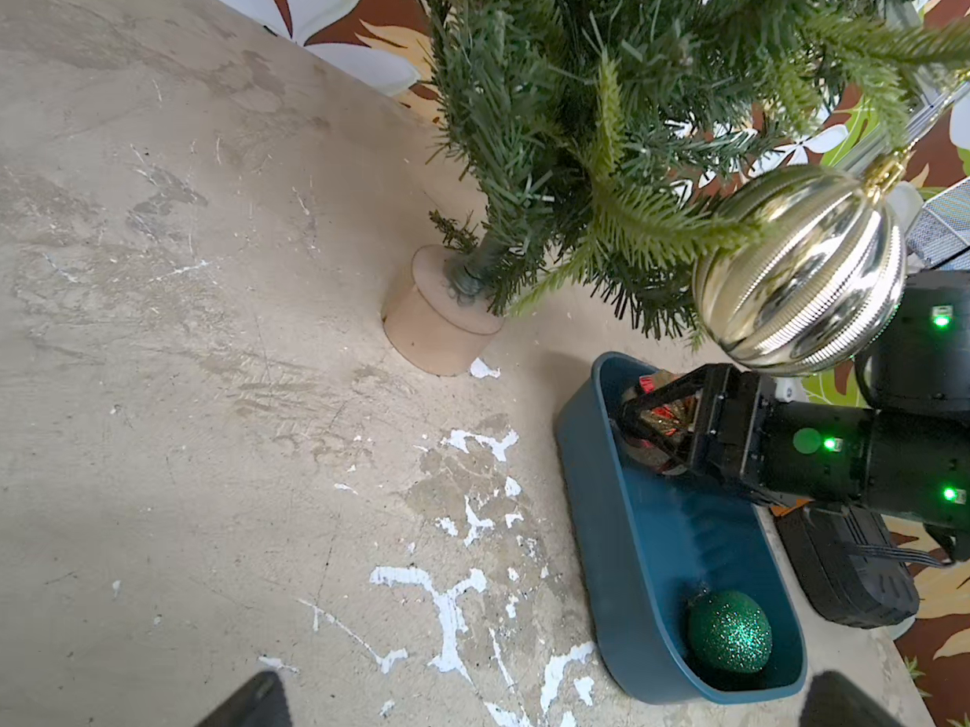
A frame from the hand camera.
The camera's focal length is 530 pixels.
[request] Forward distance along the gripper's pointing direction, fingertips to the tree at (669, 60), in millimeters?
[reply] roughly 134 mm
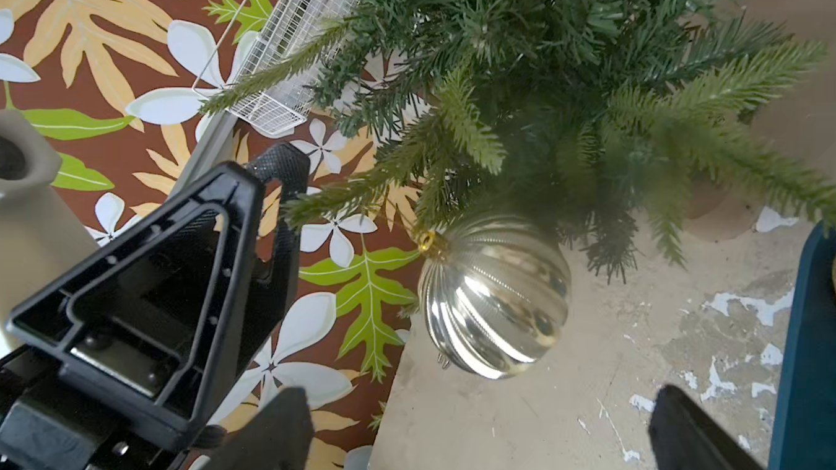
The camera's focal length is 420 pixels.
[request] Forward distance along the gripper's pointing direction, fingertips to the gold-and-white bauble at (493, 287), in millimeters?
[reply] roughly 75 mm
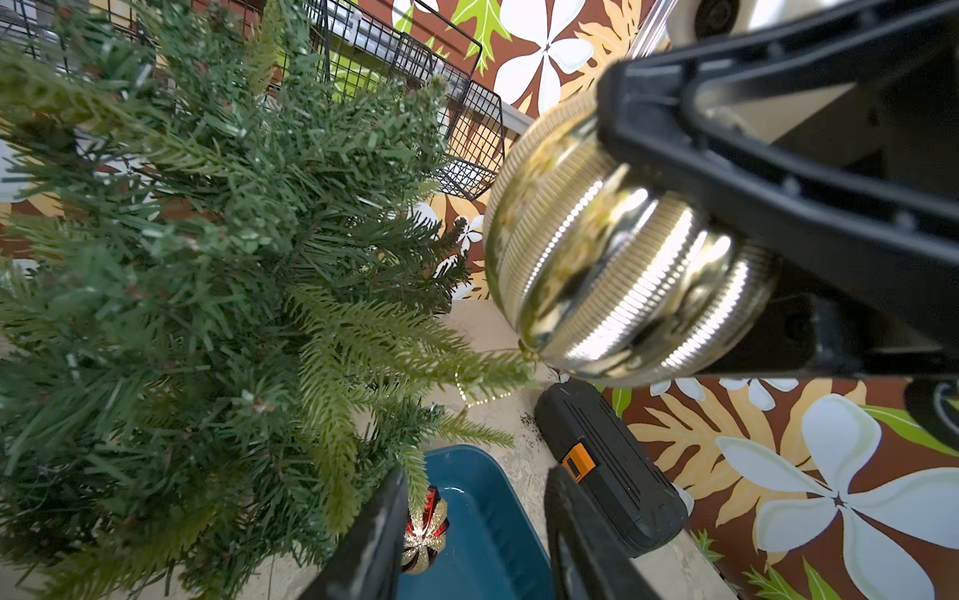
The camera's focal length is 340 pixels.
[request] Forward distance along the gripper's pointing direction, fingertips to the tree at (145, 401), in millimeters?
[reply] roughly 35 mm
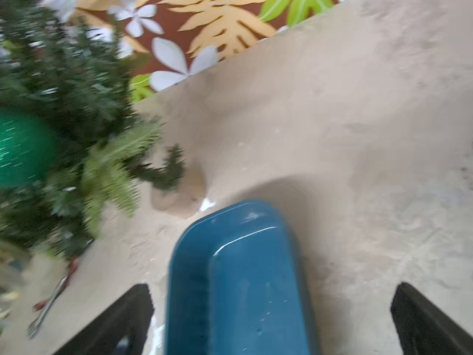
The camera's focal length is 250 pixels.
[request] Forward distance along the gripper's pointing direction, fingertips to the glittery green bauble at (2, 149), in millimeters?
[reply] roughly 119 mm
